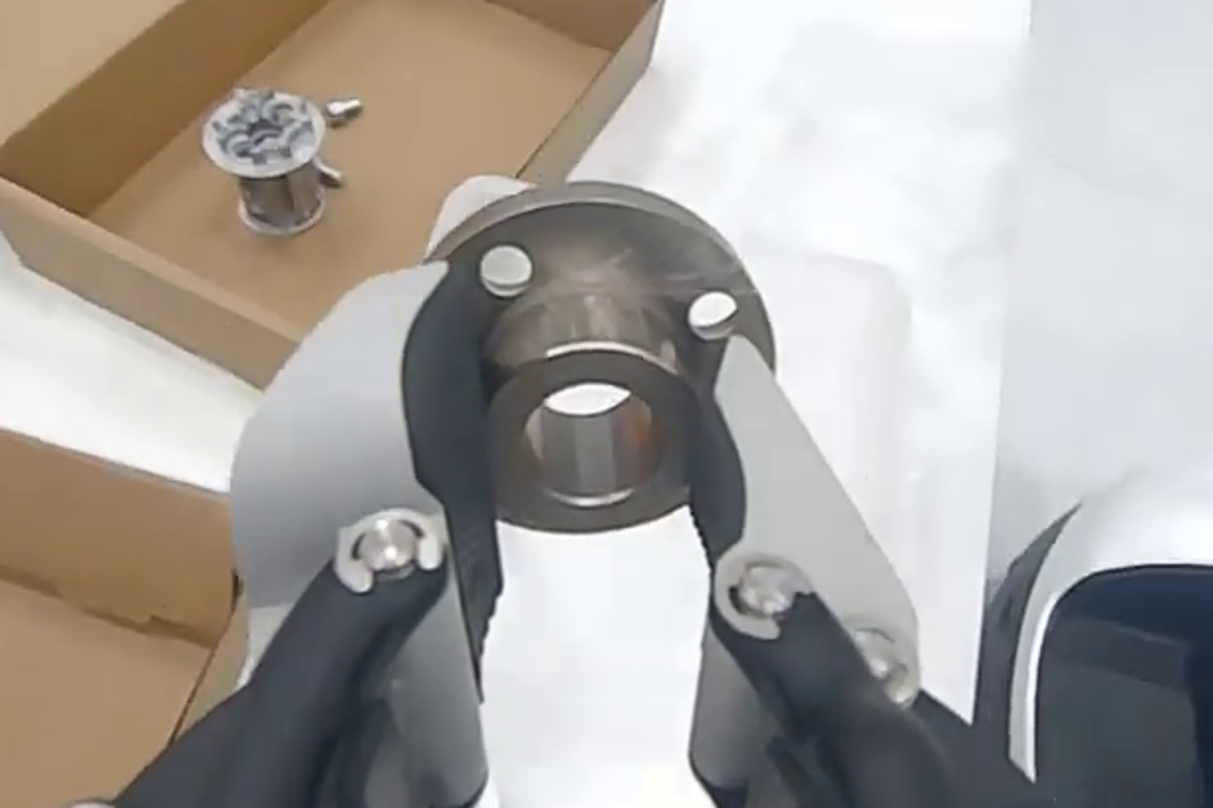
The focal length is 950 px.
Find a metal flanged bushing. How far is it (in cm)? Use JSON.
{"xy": [622, 306], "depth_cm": 13.2}
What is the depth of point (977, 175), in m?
0.566
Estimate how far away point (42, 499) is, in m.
0.370
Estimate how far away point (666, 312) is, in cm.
13.4
